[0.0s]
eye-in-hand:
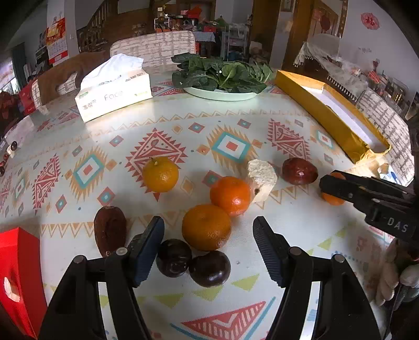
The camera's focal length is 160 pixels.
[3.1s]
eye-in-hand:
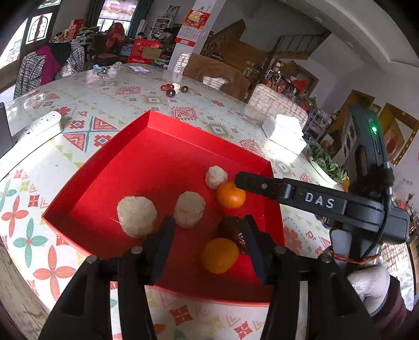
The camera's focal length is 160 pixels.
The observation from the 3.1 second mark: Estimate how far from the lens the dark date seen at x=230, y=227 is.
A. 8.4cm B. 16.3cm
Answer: B. 16.3cm
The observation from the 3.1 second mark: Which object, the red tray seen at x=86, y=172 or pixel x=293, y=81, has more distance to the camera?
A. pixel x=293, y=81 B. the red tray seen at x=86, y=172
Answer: A. pixel x=293, y=81
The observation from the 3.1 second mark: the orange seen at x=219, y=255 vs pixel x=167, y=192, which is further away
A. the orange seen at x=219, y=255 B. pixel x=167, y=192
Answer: B. pixel x=167, y=192
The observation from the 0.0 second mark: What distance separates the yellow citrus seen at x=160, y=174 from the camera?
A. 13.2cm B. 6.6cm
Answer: A. 13.2cm
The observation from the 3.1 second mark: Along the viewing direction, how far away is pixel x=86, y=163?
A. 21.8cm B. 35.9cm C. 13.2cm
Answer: C. 13.2cm
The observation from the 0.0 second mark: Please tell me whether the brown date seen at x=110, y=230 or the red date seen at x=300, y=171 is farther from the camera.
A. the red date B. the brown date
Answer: A. the red date
